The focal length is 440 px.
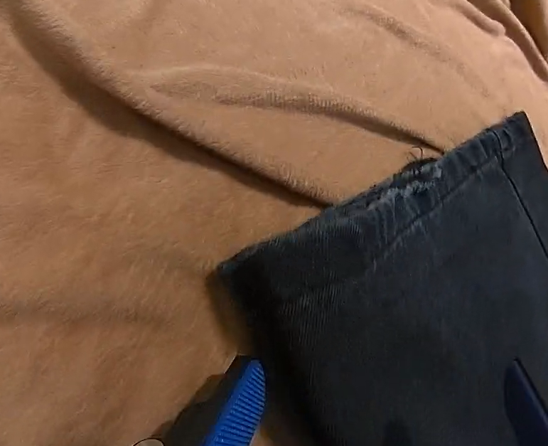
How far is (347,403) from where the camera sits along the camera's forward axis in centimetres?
13.1

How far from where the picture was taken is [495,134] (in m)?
0.227

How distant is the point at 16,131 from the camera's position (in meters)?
0.116

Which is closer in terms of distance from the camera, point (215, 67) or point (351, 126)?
point (215, 67)

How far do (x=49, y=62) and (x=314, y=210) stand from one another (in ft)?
0.369

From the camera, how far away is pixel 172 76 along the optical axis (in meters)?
0.151

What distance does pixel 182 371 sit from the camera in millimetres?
121

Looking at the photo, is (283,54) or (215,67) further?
(283,54)

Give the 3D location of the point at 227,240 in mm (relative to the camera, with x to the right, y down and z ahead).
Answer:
(-15, 6, 143)

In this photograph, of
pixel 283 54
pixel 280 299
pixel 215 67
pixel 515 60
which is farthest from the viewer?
pixel 515 60

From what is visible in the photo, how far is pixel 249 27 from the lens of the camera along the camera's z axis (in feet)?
0.607

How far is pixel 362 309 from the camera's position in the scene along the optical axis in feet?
0.475

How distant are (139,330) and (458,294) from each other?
0.426ft

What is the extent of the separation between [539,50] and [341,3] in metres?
0.280

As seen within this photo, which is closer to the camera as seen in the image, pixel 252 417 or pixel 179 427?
pixel 179 427

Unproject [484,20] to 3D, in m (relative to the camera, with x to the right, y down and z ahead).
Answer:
(0.178, -0.186, 0.332)

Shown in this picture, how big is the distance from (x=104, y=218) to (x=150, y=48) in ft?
0.231

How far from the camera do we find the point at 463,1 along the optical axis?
317 millimetres

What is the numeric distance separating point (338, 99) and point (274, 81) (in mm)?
33

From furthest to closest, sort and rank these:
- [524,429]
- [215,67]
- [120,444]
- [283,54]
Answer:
1. [283,54]
2. [215,67]
3. [120,444]
4. [524,429]

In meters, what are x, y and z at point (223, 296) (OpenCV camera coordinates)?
(-0.016, 0.022, 0.136)

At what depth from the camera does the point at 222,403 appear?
9.4 centimetres

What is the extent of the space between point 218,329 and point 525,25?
0.423 m
